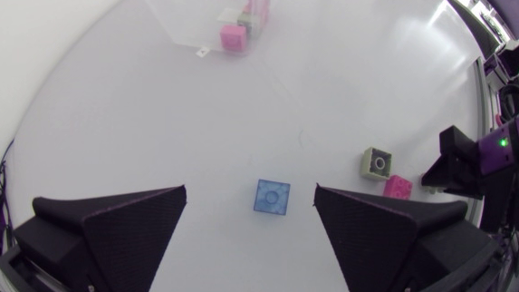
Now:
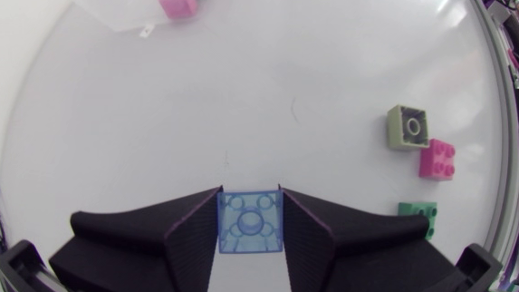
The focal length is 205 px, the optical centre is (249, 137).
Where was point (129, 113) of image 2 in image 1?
[180, 112]
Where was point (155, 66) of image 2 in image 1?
[207, 83]
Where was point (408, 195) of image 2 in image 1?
hidden
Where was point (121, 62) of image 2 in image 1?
[178, 70]
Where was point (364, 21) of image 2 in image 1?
[365, 82]
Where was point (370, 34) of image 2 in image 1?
[367, 94]
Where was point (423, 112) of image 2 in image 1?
[389, 155]
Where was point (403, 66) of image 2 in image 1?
[386, 121]
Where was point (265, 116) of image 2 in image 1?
[281, 138]
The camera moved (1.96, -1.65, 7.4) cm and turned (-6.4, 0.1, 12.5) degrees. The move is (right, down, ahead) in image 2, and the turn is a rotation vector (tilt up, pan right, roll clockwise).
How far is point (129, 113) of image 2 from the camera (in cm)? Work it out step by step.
Same point in image 1: (180, 112)
Lens distortion: too large to triangulate
Estimated depth ≈ 17.1 cm
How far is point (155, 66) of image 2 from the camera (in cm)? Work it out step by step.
Same point in image 1: (207, 83)
Lens distortion: too large to triangulate
Estimated depth ≈ 18.0 cm
